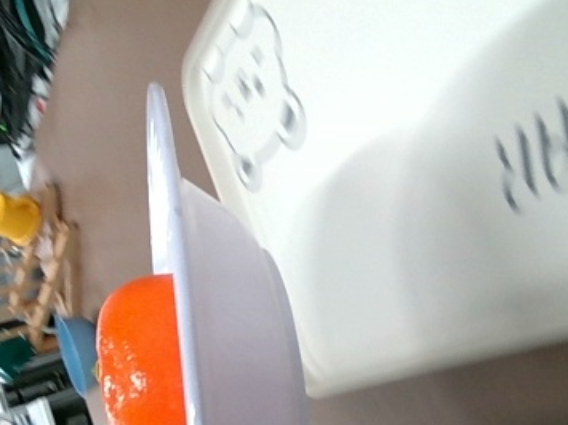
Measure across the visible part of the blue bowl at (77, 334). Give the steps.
True span ≈ 12.4 cm
Opposite edges: (75, 319), (79, 394)
Apparent span = √((79 − 75)² + (394 − 319)²) = 75 px
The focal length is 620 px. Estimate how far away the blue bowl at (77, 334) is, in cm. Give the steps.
Distance from the camera = focal length × true span ÷ apparent span = 620 × 12.4 ÷ 75 = 102.5 cm
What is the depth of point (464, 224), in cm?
28.9
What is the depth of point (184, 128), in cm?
53.3
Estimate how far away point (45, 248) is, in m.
1.070
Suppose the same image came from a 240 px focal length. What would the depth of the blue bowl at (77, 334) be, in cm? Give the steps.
Distance from the camera = focal length × true span ÷ apparent span = 240 × 12.4 ÷ 75 = 39.7 cm
